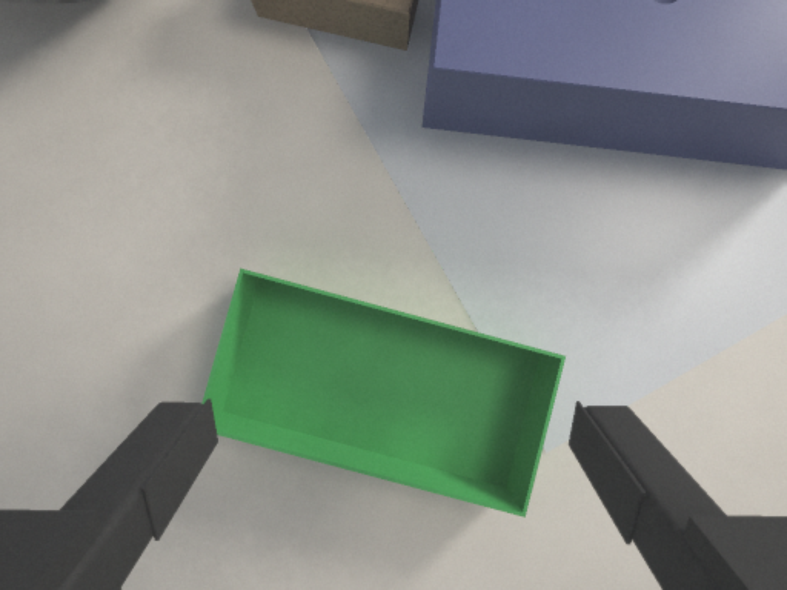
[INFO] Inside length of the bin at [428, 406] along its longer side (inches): 6
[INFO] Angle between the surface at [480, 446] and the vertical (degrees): 90
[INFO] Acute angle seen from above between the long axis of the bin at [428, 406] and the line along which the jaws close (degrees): 15
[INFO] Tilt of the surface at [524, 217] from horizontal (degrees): 0
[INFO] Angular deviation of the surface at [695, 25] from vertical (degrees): 90
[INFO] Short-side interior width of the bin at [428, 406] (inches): 3
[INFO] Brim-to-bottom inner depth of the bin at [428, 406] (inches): 1
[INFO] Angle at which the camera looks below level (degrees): 88
